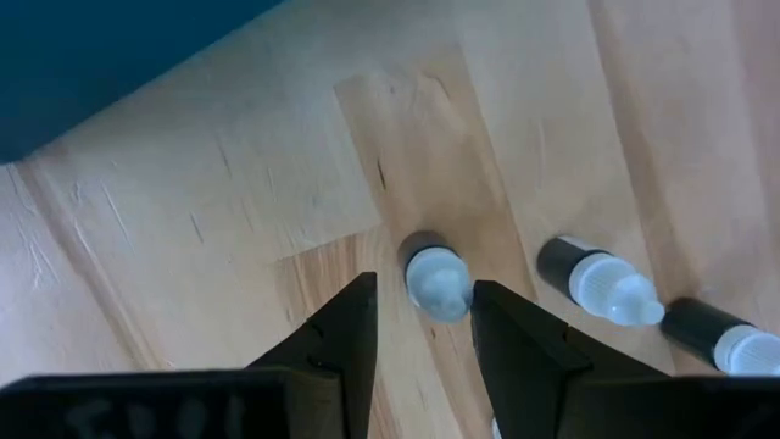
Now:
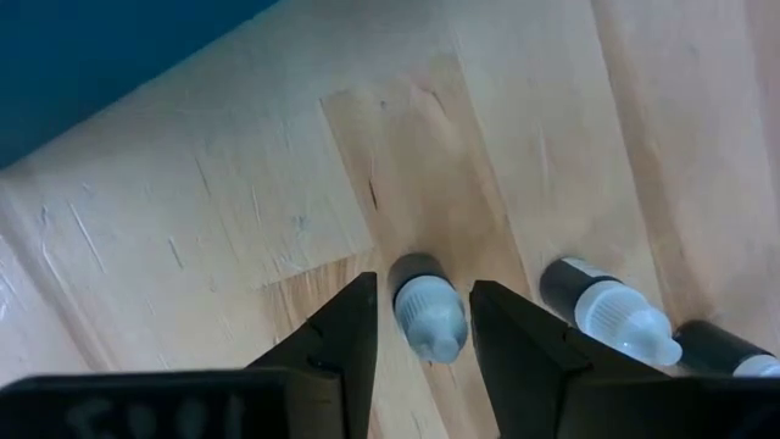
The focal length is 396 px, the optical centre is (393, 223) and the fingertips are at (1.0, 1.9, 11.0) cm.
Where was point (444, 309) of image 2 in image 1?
[452, 273]
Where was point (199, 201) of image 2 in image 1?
[218, 182]
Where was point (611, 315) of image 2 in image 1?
[602, 282]
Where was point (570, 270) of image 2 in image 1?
[566, 245]
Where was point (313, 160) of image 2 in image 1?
[326, 143]
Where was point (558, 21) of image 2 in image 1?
[556, 17]
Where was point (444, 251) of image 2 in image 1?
[449, 229]
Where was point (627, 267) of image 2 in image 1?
[619, 245]
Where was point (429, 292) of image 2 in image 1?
[437, 261]
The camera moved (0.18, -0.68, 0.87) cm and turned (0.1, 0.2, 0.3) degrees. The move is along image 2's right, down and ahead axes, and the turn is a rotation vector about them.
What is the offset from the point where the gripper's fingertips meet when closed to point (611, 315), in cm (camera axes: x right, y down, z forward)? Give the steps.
Same point in image 1: (602, 282)
Lens distortion: small
Corrected for the turn = (602, 282) rotated by (-0.1, -0.2, -0.3) degrees = (601, 282)
Parallax in y = 282 − 315 = -33 px
Pixels from centre = 282 − 223 = 59 px
Depth = (focal length × move down − pixels from centre × move ahead) ÷ parallax = (396 × (-0.68) − 59 × 0.87) ÷ (-33) = (-269.28 − 51.33) ÷ (-33) = -320.61 ÷ (-33) = 9.7 cm
Right of the camera = (x − centre x) × depth ÷ focal length = (611 − 393) × 9.7 ÷ 396 = 5.3 cm
Down from the camera = (y − centre y) × depth ÷ focal length = (315 − 223) × 9.7 ÷ 396 = 2.3 cm
Offset = (right, down, depth) − fingertips = (5.3, 2.3, 9.7) − (1.0, 1.9, 11.0) = (4.3, 0.4, -1.3) cm
Between the fingers? maybe
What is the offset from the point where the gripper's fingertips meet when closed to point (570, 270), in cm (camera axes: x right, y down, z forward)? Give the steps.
Same point in image 1: (566, 245)
Lens distortion: small
Corrected for the turn = (566, 245) rotated by (-0.1, -0.2, -0.3) degrees = (564, 245)
Parallax in y = 245 − 270 = -25 px
Pixels from centre = 245 − 223 = 22 px
Depth = (focal length × move down − pixels from centre × move ahead) ÷ parallax = (396 × (-0.68) − 22 × 0.87) ÷ (-25) = (-269.28 − 19.14) ÷ (-25) = -288.42 ÷ (-25) = 11.5 cm
Right of the camera = (x − centre x) × depth ÷ focal length = (570 − 393) × 11.5 ÷ 396 = 5.1 cm
Down from the camera = (y − centre y) × depth ÷ focal length = (270 − 223) × 11.5 ÷ 396 = 1.4 cm
Offset = (right, down, depth) − fingertips = (5.1, 1.4, 11.5) − (1.0, 1.9, 11.0) = (4.1, -0.5, 0.5) cm
Between the fingers? maybe
